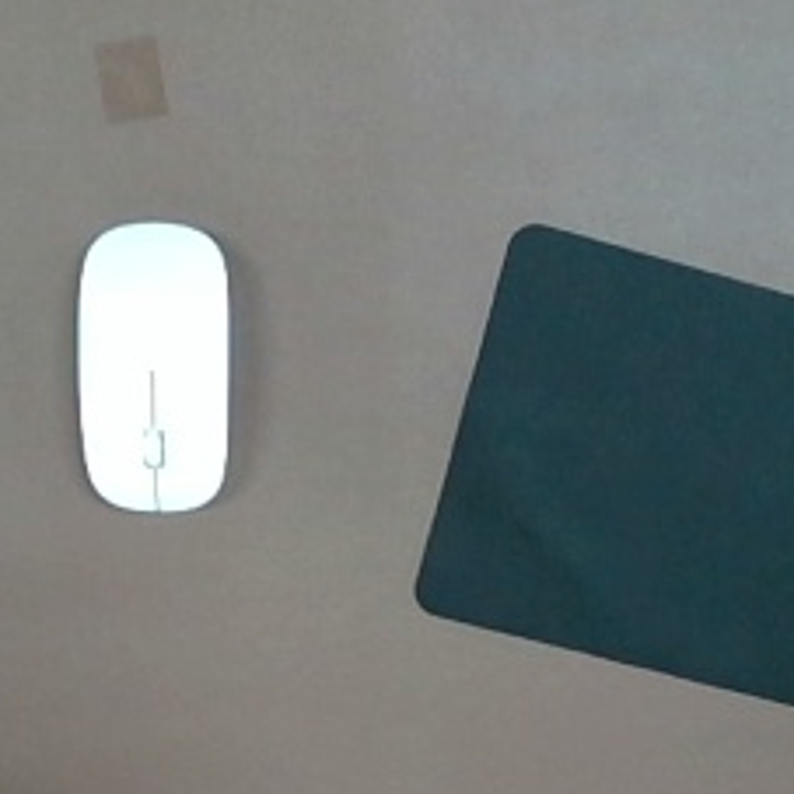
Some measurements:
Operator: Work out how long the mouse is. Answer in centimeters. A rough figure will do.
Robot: 11
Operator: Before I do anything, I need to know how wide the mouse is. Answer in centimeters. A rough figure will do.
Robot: 6
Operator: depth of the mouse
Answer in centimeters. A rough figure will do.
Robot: 53
